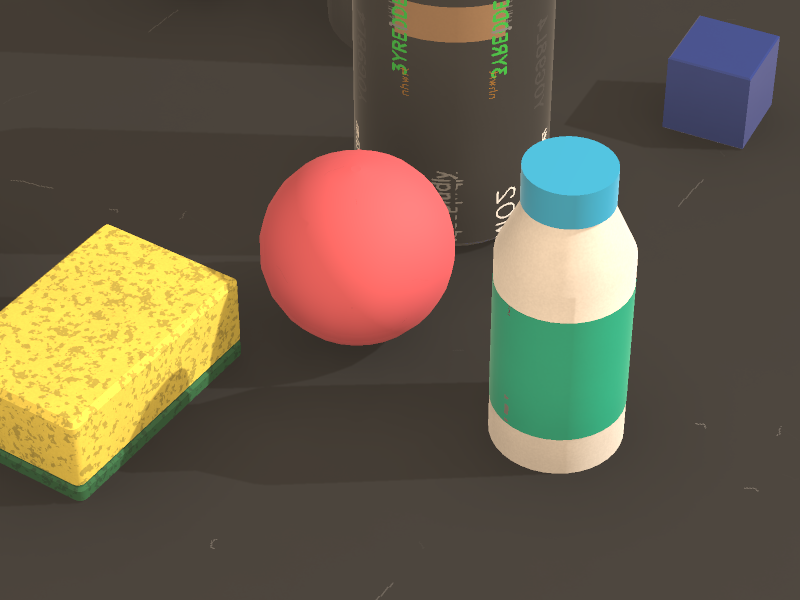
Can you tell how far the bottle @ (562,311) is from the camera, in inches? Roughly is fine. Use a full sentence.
From where the picture was taken, the bottle @ (562,311) is about 29in away.
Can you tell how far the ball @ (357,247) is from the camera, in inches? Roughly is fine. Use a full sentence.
From where the picture was taken, the ball @ (357,247) is about 30in away.
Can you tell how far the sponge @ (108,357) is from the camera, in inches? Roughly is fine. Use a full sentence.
From where the picture was taken, the sponge @ (108,357) is about 30in away.
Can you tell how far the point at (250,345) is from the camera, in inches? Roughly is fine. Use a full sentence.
From where the picture was taken, the point at (250,345) is about 32in away.
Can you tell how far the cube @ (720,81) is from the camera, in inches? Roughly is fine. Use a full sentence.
From where the picture was taken, the cube @ (720,81) is about 35in away.
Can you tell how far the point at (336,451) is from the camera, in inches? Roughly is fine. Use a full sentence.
From where the picture was taken, the point at (336,451) is about 31in away.
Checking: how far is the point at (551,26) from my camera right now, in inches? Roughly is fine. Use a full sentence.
Relative to the camera, the point at (551,26) sits at a depth of 32in.
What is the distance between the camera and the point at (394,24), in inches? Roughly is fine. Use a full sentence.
Looking through the camera, the point at (394,24) is about 31in away.
